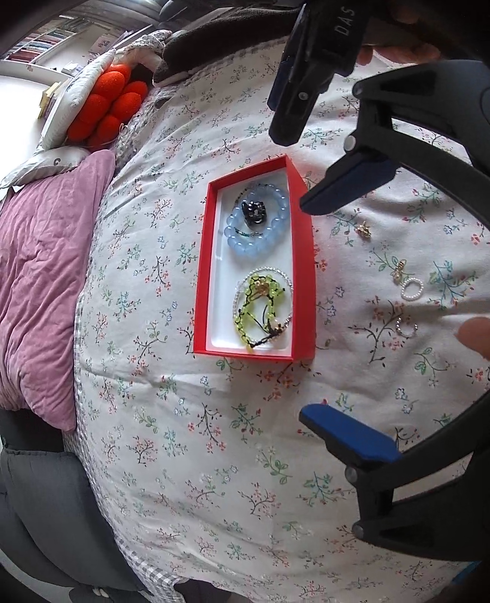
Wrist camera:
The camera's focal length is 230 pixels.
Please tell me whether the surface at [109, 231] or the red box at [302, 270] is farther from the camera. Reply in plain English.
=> Looks like the surface at [109, 231].
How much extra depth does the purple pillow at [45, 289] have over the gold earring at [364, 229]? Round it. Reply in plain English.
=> I'd say 25 cm.
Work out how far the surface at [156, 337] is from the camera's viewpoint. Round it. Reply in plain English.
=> Around 30 cm.
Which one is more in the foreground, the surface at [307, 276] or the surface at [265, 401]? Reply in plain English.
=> The surface at [307, 276], I think.
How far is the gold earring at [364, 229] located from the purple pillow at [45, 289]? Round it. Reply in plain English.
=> Best guess: 64 cm.
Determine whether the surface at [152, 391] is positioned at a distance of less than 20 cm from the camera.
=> no
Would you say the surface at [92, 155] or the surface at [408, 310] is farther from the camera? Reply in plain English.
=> The surface at [92, 155] is farther.
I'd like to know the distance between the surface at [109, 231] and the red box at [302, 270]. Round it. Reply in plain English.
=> Somewhere around 39 cm.
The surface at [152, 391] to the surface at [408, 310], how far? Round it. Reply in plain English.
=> My estimate is 31 cm.
